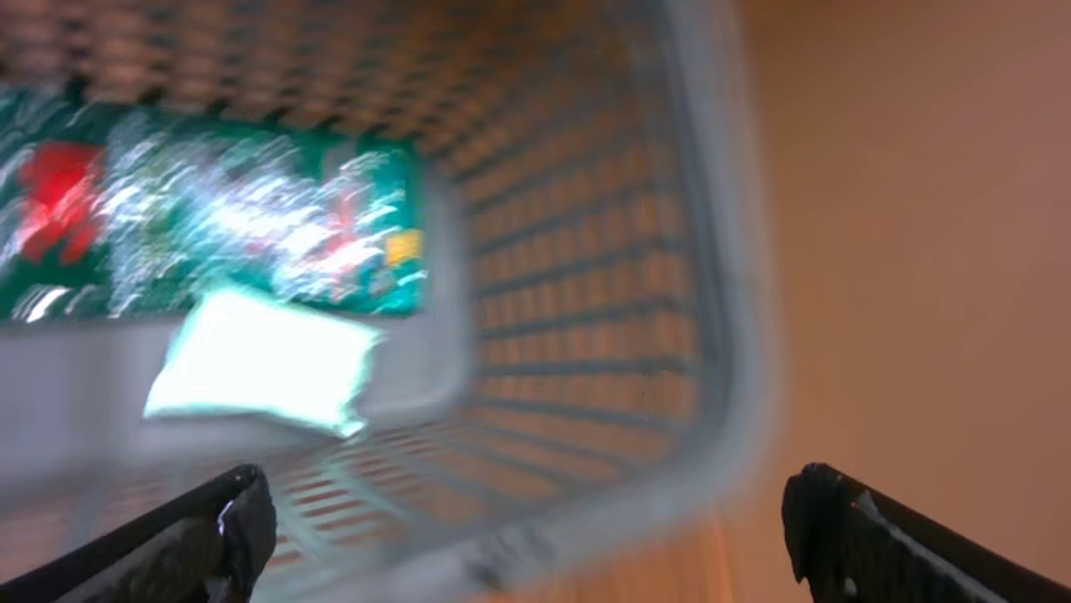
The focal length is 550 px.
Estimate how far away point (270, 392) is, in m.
0.367
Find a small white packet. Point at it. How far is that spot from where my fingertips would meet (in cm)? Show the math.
Where the fingertips would meet: pixel (531, 494), depth ≈ 9.5 cm
Small white packet: pixel (266, 362), depth ≈ 37.0 cm
Ahead = object depth − fingertip depth = 37.0 − 9.5 = 27.5 cm
Right of the fingertips ≈ -18.3 cm
Down from the fingertips ≈ 0.7 cm
Total distance = √(ahead² + right² + down²) = √(27.5² + (-18.3)² + 0.7²) = 33.0 cm
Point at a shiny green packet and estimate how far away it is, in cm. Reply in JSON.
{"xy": [218, 226], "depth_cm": 36.6}
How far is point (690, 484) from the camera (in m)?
0.234
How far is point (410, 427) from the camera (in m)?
0.413
